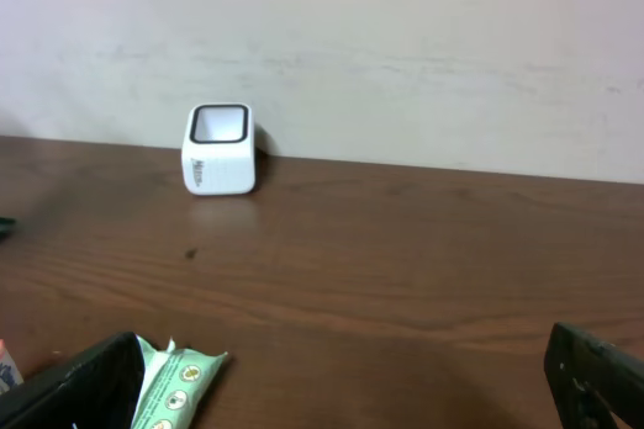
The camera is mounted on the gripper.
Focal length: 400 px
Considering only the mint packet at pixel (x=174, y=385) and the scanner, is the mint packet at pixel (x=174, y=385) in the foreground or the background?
The foreground.
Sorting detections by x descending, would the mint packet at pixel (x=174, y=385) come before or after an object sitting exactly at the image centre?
After.
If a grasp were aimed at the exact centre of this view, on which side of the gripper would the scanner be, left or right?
Left.
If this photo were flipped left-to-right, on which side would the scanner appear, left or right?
Right.
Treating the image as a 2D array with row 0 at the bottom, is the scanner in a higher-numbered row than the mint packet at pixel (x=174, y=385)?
Yes.
